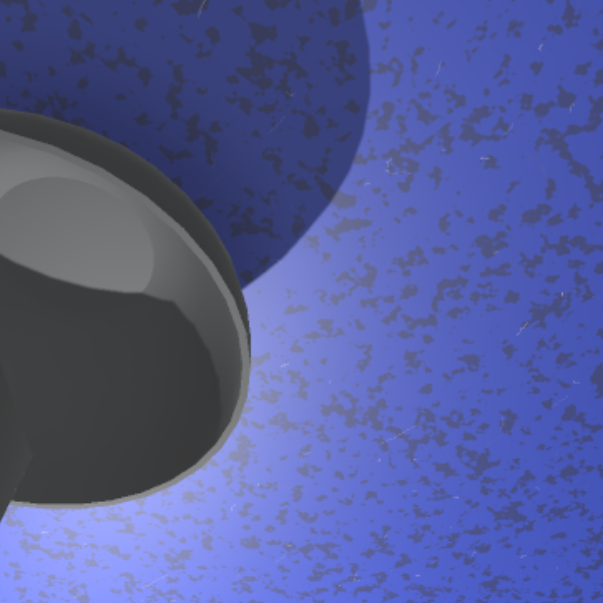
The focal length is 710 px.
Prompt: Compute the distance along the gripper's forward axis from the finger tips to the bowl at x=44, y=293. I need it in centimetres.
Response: 20.4

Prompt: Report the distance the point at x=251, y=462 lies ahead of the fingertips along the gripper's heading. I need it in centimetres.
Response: 20.3

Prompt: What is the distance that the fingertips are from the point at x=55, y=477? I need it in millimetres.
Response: 282

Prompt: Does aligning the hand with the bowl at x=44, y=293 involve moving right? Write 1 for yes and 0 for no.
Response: 0

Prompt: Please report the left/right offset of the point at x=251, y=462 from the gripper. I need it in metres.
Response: left 0.060

